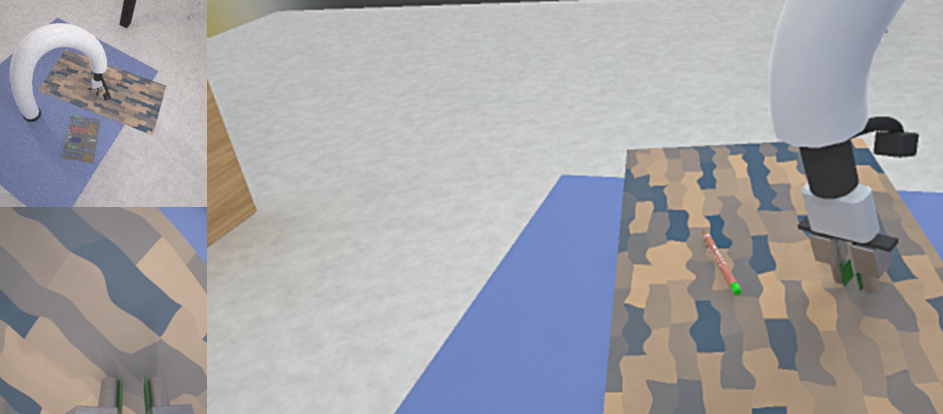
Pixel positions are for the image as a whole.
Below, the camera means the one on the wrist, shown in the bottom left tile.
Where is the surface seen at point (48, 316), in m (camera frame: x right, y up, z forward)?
(-0.035, -0.003, 0.111)

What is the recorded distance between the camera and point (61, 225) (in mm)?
98

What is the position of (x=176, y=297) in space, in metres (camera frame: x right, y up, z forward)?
(0.047, 0.009, 0.110)

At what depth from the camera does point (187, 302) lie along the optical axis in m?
0.111

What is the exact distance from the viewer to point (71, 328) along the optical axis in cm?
11.3

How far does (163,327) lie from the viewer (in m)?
0.114

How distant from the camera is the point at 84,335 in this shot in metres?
0.115

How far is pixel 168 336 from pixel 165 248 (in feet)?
0.195

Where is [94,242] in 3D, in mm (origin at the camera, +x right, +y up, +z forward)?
(-6, 40, 101)

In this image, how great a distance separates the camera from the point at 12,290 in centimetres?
10.7

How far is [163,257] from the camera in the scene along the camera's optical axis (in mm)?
103

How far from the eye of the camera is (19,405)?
12.9cm

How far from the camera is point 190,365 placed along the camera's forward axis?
0.123 metres
